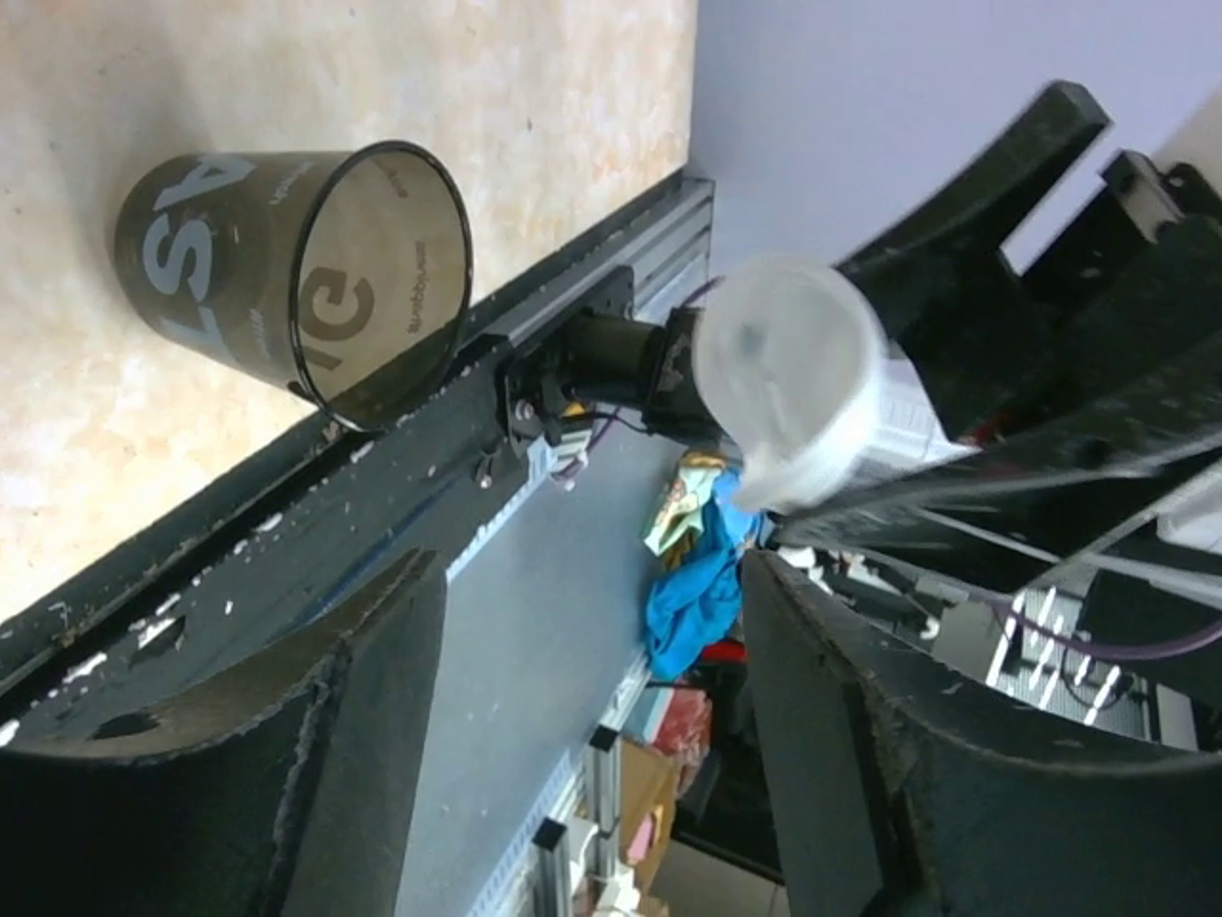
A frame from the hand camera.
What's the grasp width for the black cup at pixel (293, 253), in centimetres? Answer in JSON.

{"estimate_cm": 7.2}

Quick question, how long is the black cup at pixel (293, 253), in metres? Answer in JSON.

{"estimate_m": 0.109}

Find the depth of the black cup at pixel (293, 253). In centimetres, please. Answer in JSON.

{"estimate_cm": 21.6}

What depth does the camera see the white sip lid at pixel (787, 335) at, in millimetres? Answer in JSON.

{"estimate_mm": 208}

